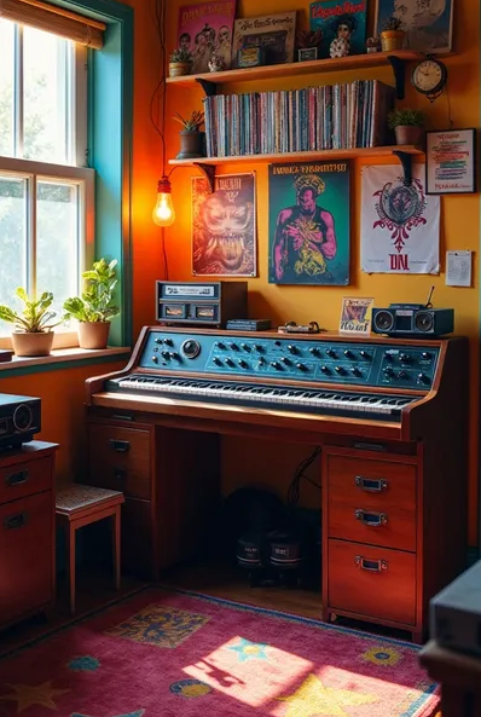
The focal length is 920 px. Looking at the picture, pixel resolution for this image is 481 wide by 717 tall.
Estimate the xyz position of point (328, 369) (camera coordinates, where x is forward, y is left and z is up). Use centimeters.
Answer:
(374, -35, -4)

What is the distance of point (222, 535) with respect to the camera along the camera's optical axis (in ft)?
14.5

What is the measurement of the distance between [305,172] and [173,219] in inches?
27.6

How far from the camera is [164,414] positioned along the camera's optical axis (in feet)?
12.5

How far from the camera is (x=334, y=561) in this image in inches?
139

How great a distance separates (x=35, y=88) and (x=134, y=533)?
201 cm

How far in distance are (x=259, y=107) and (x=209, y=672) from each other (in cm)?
243

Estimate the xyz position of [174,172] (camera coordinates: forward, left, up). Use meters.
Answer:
(4.63, 0.33, 0.94)

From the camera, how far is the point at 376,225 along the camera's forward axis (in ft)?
13.4

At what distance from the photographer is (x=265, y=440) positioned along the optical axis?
443 centimetres

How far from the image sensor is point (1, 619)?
10.7 ft

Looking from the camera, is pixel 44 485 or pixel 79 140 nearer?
pixel 44 485

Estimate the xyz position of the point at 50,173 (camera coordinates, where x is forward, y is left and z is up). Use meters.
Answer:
(4.13, 0.86, 0.83)

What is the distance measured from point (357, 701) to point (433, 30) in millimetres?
2637

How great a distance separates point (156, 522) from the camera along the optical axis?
156 inches

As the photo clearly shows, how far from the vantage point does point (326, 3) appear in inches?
161

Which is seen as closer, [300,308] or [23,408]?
[23,408]

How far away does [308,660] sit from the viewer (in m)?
3.22

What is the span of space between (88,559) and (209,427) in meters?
0.98

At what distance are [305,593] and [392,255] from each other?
1490mm
